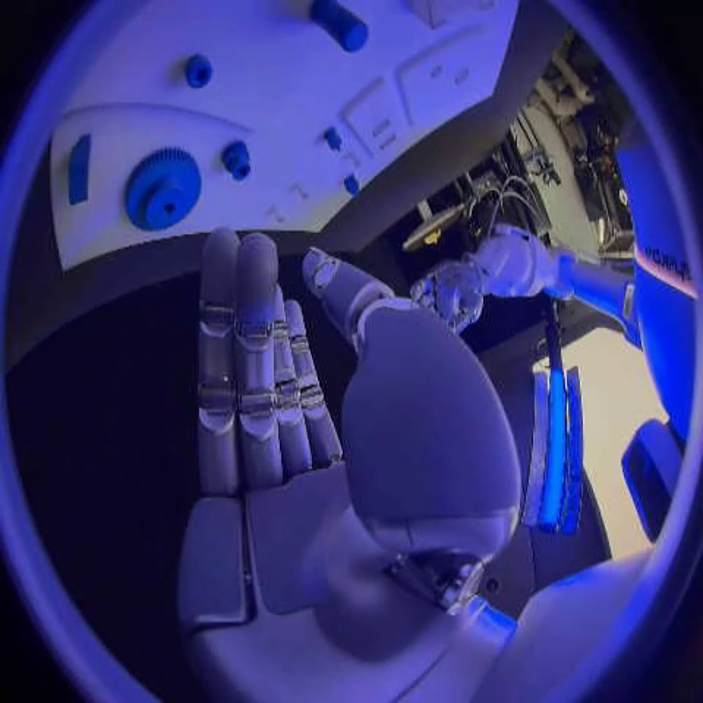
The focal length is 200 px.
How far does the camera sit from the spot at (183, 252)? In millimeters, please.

I'd estimate 179 mm.

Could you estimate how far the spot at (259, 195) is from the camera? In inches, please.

I'd estimate 7.3 in.

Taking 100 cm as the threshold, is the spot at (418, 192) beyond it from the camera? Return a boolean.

False

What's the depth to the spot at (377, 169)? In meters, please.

Looks like 0.272 m.

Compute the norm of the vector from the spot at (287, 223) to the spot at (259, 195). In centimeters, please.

I get 9.6 cm.

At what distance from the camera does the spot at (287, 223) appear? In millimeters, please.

Close to 278 mm.

